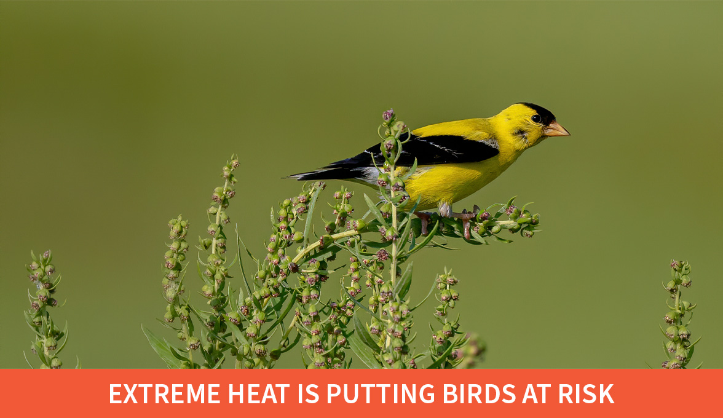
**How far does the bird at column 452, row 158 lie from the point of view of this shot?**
Approximately 39.8 cm.

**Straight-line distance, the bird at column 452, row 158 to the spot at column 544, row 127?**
approx 6.7 cm

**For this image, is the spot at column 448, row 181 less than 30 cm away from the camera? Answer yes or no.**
no

